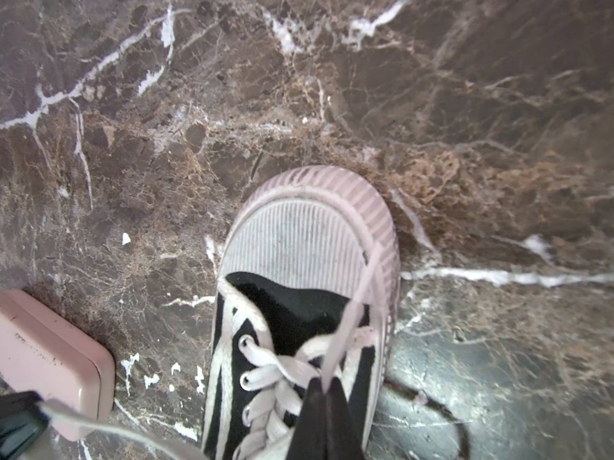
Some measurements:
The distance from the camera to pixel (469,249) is 12.3 cm.
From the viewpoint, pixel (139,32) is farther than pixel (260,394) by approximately 6.6 cm.
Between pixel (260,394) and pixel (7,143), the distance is 33.9 cm.
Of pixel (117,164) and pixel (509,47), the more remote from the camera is pixel (117,164).
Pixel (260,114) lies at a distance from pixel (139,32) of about 10.9 cm.
